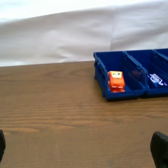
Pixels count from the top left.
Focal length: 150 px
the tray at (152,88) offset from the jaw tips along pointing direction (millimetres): 278
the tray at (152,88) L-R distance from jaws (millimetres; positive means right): 180
